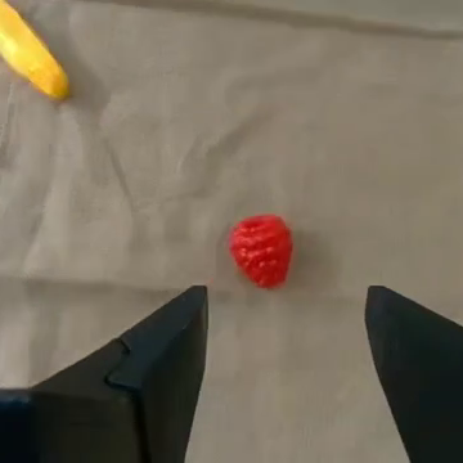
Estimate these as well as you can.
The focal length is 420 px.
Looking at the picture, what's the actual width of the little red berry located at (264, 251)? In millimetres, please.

I'd put it at 22 millimetres.

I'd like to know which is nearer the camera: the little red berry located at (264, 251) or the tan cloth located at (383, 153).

Should be the little red berry.

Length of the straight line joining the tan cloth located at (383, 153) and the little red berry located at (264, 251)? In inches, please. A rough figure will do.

Best guess: 3 inches.

